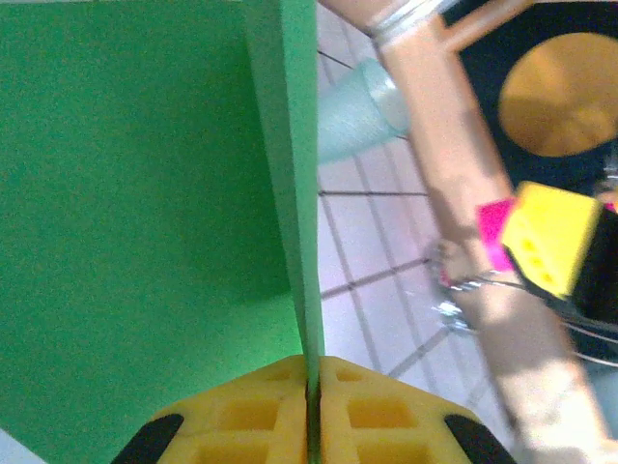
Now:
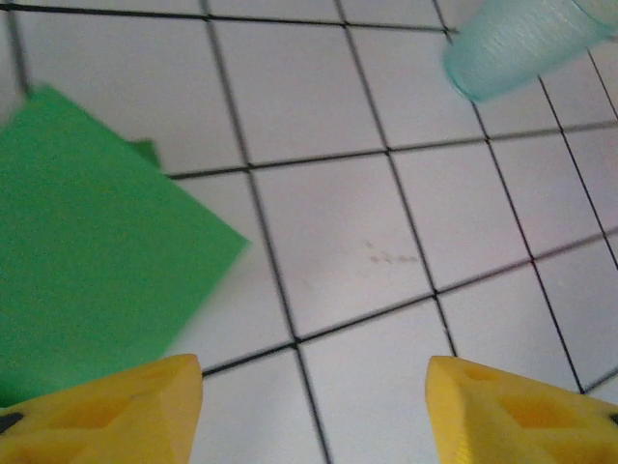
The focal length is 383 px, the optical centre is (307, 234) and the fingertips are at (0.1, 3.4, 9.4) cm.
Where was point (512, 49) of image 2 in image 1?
[340, 133]
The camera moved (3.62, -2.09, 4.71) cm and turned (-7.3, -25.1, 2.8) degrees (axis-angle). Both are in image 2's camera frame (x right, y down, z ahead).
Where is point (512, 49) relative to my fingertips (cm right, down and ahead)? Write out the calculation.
Same point in image 1: (340, 133)
Lens distortion: small, but the shift is too small to rely on once the turn is undone
Depth ≈ 24.8 cm
Right of the camera ≈ 13.4 cm
Down from the camera ≈ -12.1 cm
From the fingertips = (right, down, depth) - fingertips = (13.4, -12.1, 24.8) - (0.1, 3.4, 9.4) = (13.3, -15.5, 15.4) cm
Is that point where the fingertips would close? no
